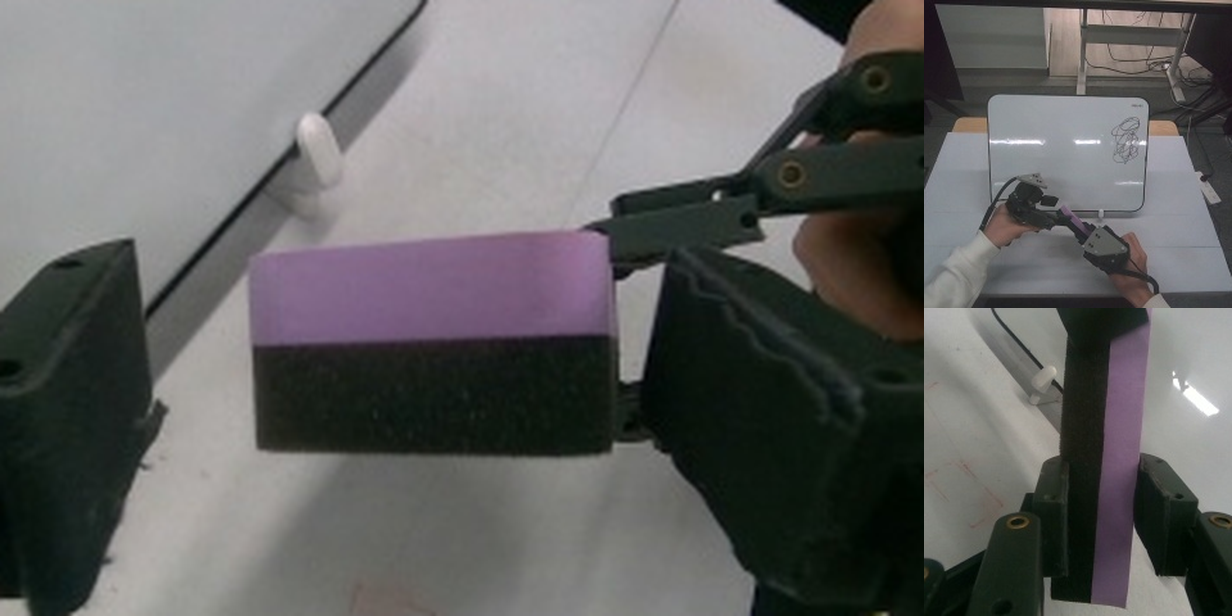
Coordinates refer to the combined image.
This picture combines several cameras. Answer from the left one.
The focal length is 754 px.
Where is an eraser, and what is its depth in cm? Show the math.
Position in the image: (434, 347)
Endpoints: (254, 344), (613, 344)
Apparent size = 613 - 254 = 359 px
True size ~ 5.7 cm
Distance = focal length * true size / apparent size = 754 * 5.7 / 359 = 12.0 cm
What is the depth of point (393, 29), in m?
0.251
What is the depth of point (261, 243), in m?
0.234
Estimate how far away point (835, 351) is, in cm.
7.8
